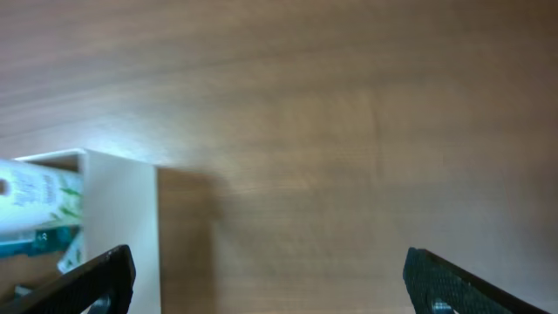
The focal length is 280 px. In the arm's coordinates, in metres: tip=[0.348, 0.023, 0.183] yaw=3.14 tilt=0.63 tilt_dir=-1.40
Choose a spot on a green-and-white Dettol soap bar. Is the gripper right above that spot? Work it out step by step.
Green-and-white Dettol soap bar: pixel (41, 188)
Spot straight below the gripper: (301, 228)
Error right in the image ≈ -0.199 m
Error up in the image ≈ 0.033 m
Image right, in the arm's axes = (cos(yaw), sin(yaw)) = (cos(3.14), sin(3.14)) = (-1.000, 0.002)
Image up, in the arm's axes = (-sin(yaw), cos(yaw)) = (-0.002, -1.000)
Move = error right * image right + error up * image up = -0.199 * (-1.000, 0.002) + 0.033 * (-0.002, -1.000) = (0.199, -0.033) m
New position = tip + move = (0.348, 0.023) + (0.199, -0.033) = (0.547, -0.010) m
Distance to move = sqrt(0.199^2 + (-0.033)^2) = 0.202 m
Lined up (within 0.02 m)? 0.202 >= 0.02, so no
